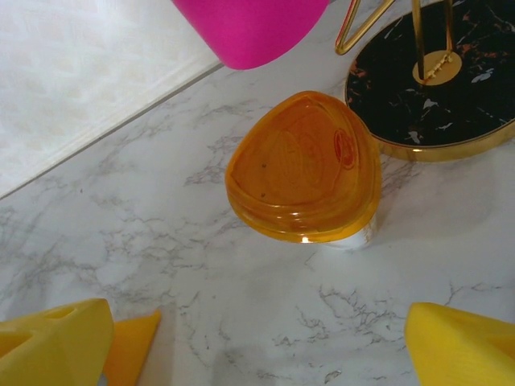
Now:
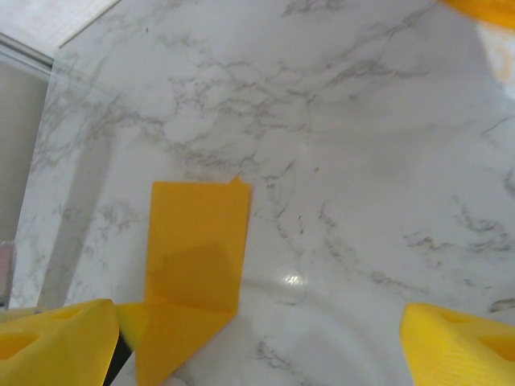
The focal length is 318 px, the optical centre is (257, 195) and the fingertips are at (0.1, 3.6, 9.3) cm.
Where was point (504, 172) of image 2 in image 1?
[318, 286]
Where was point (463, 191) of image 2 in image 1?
[300, 302]
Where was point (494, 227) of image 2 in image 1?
[318, 323]
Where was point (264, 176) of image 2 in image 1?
[178, 306]
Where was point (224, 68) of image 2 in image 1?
[144, 223]
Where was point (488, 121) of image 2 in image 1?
[306, 255]
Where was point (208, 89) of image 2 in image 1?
[133, 239]
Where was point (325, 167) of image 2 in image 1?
[219, 294]
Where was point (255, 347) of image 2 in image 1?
out of view
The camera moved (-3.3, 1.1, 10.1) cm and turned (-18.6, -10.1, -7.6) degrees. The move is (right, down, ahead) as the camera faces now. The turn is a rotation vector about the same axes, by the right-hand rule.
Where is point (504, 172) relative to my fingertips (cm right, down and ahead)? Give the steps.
Match in image 1: (318, 286)
Lens distortion: small
Corrected for the turn = (318, 286) rotated by (18.6, 10.1, 7.6) degrees = (369, 193)
Disparity in x = 369 - 504 = -135 px
Pixels from centre = 369 - 257 = 112 px
Depth = (focal length * move right - pixels from centre * move ahead) / disparity = (318 * (-3.3) - 112 * 10.1) / (-135) = (-1049.4 - 1131.2) / (-135) = -2180.6 / (-135) = 16.2 cm
Right of the camera ≈ 12.8 cm
Down from the camera ≈ -1.2 cm
Offset = (right, down, depth) - fingertips = (12.8, -1.2, 16.2) - (0.1, 3.6, 9.3) = (12.7, -4.8, 6.9) cm
Between the fingers? no
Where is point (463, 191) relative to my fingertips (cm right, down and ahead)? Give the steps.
Match in image 1: (300, 302)
Lens distortion: small
Corrected for the turn = (300, 302) rotated by (18.6, 10.1, 7.6) degrees = (347, 205)
Disparity in x = 347 - 463 = -116 px
Pixels from centre = 347 - 257 = 90 px
Depth = (focal length * move right - pixels from centre * move ahead) / disparity = (318 * (-3.3) - 90 * 10.1) / (-116) = (-1049.4 - 909) / (-116) = -1958.4 / (-116) = 16.9 cm
Right of the camera ≈ 11.1 cm
Down from the camera ≈ -0.2 cm
Offset = (right, down, depth) - fingertips = (11.1, -0.2, 16.9) - (0.1, 3.6, 9.3) = (11.0, -3.8, 7.6) cm
Between the fingers? no
